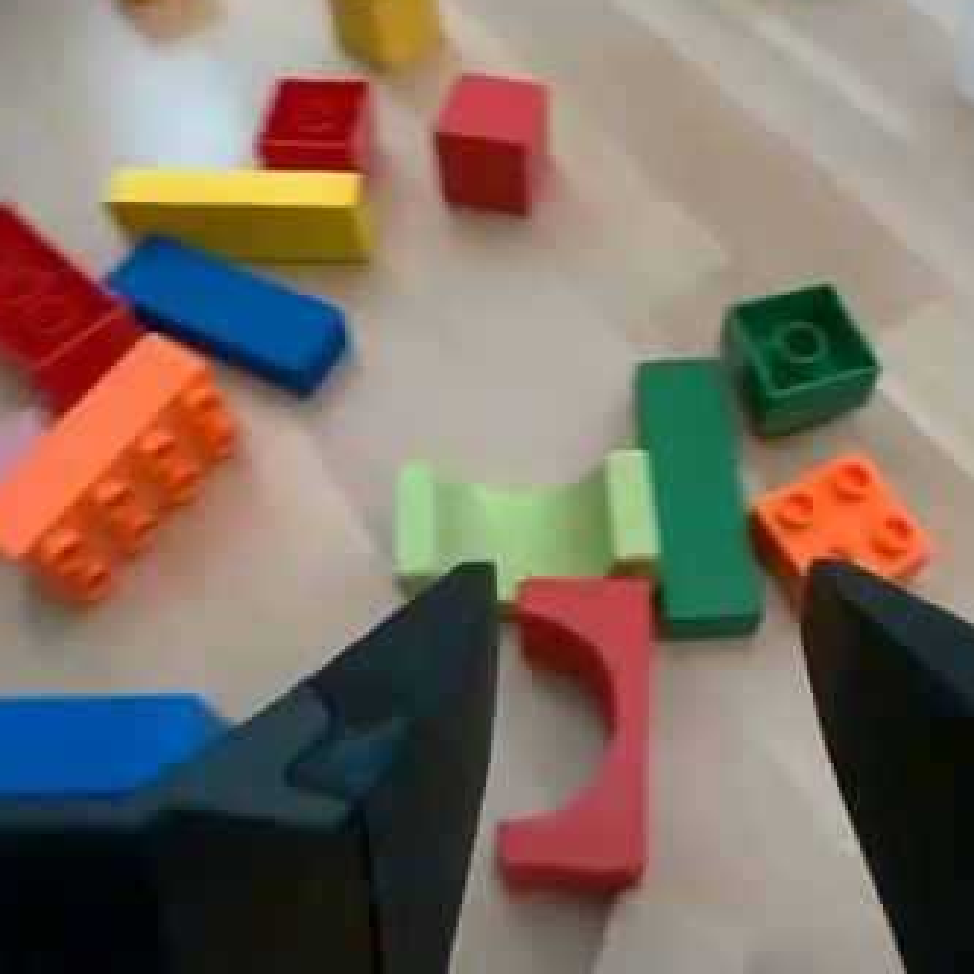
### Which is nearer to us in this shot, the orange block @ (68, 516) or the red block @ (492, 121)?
The orange block

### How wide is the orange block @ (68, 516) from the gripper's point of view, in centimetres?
3.4 centimetres

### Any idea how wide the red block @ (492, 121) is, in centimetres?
3.3 centimetres

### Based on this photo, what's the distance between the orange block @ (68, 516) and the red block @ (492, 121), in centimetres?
16.4 centimetres

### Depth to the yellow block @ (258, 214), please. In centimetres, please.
28.4 centimetres

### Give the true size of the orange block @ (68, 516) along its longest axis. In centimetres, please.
6.2 centimetres

